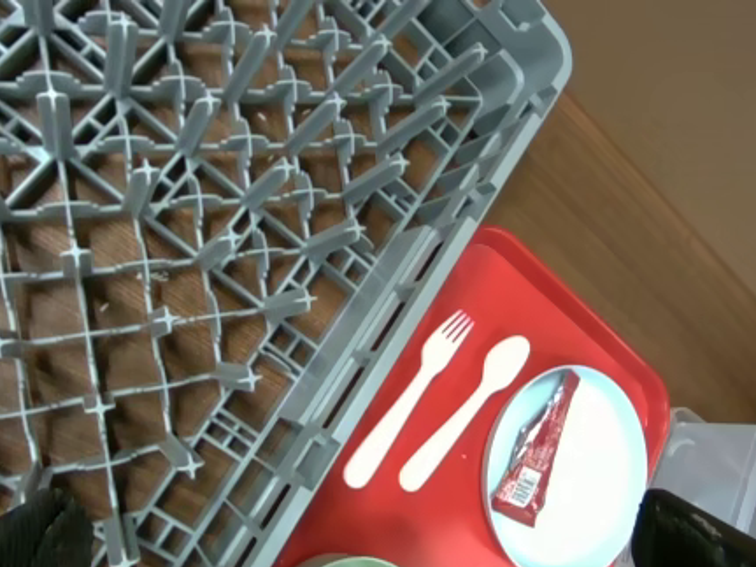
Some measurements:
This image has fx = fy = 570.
| forward end effector travel left to the red tray near (421,529) (centimetres) | 25 |
| the red tray near (421,529) offset above or below gripper aim (wrist camera) (centimetres; use signs: + is up) | -27 |
| left or right from the jaws to the red tray near (421,529) | right |
